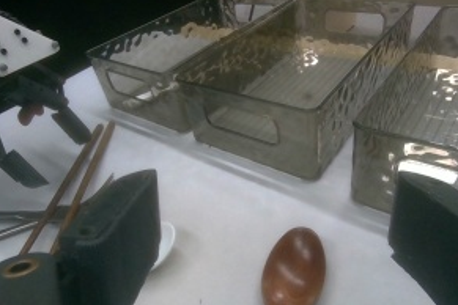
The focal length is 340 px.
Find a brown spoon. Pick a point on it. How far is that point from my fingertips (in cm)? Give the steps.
Where the fingertips would meet: at (270, 193), depth ~ 11.2 cm
Brown spoon: at (293, 272), depth ~ 22.5 cm
Ahead = object depth - fingertip depth = 22.5 - 11.2 = 11.3 cm
Right of the fingertips ~ 2.4 cm
Down from the fingertips ~ 6.1 cm
Straight-line distance = sqrt(ahead**2 + right**2 + down**2) = sqrt(11.3**2 + 2.4**2 + 6.1**2) = 13.1 cm
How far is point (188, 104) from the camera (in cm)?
34.4
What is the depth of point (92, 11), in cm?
69.2
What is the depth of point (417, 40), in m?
0.324
